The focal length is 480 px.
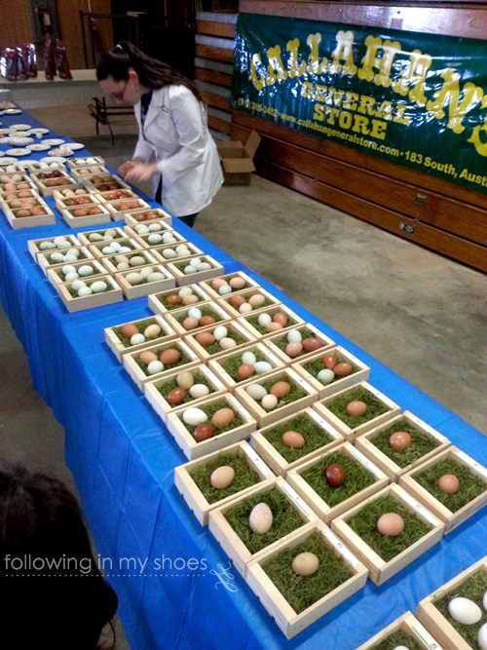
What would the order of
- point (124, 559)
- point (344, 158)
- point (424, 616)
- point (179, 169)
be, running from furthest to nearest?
point (344, 158) > point (179, 169) > point (124, 559) > point (424, 616)

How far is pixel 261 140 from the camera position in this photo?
5883 mm

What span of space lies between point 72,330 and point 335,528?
1.10 meters

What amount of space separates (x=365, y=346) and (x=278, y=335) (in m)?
1.55

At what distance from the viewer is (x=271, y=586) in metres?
0.92

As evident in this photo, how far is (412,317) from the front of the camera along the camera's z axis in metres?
3.39

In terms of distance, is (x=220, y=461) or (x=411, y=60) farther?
(x=411, y=60)

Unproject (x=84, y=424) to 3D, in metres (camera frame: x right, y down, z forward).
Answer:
(-0.54, 0.34, 1.63)

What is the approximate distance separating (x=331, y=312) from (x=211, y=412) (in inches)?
86.0

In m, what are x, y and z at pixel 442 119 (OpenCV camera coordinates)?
(1.58, -1.63, 3.84)

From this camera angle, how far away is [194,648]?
1.10m

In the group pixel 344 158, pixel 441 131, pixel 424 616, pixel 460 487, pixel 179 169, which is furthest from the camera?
pixel 344 158

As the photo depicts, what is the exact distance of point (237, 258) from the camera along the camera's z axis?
4008mm

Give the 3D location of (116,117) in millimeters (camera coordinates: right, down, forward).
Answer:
(-2106, -3437, 8016)

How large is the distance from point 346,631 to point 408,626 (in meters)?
0.12

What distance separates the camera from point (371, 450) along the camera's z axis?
1.23m

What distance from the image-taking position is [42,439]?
7.48 feet

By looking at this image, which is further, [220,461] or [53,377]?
[53,377]

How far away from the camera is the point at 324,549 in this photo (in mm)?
1021

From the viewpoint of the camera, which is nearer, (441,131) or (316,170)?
(441,131)

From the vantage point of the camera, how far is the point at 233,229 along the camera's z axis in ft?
15.0

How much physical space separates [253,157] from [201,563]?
563 centimetres

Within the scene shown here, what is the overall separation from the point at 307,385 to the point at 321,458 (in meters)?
0.27
